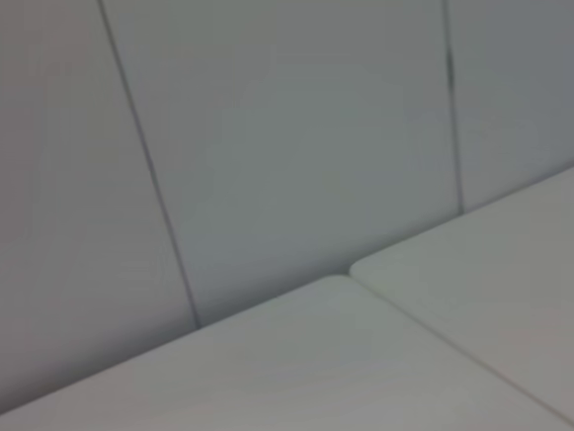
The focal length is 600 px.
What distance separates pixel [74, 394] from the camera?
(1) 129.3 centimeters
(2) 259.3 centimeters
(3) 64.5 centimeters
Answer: 3
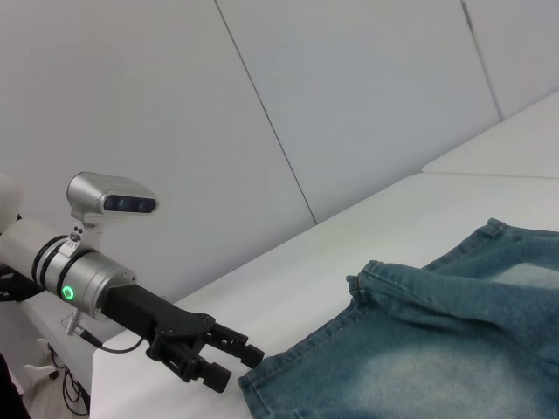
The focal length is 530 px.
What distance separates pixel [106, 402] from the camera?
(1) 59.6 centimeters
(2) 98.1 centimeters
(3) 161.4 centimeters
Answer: 1
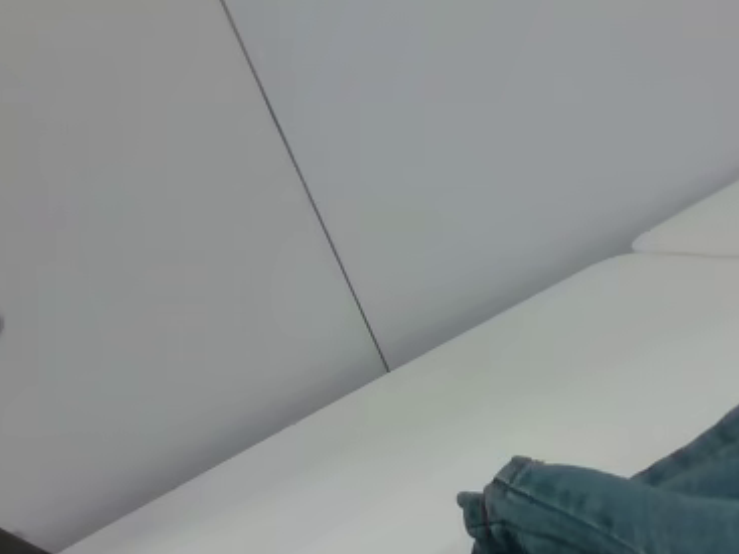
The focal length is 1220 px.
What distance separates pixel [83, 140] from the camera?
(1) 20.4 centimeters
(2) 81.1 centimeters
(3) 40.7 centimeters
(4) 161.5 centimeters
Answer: 2
